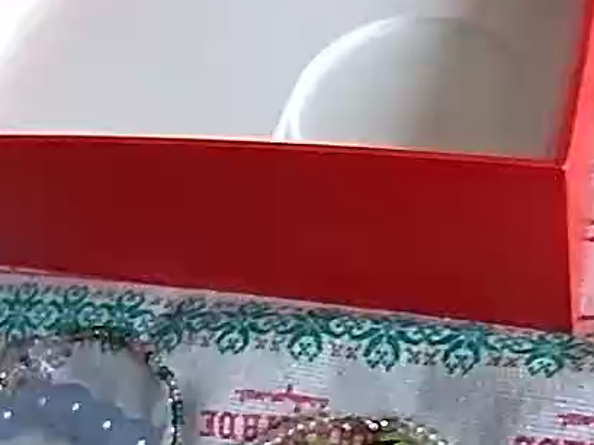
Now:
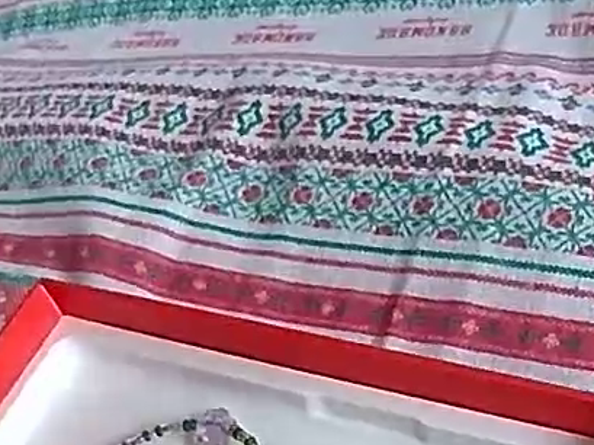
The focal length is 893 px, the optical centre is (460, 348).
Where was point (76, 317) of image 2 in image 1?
out of view
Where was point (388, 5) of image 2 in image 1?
out of view
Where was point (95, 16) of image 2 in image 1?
out of view
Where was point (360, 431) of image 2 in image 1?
out of view
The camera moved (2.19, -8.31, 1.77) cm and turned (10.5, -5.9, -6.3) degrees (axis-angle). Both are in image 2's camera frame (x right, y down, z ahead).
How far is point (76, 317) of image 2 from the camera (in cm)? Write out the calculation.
Same point in image 1: out of view, so can't triangulate
Depth ≈ 24.4 cm
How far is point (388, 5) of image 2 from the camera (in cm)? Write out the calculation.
Same point in image 1: out of view, so can't triangulate
Depth ≈ 36.5 cm
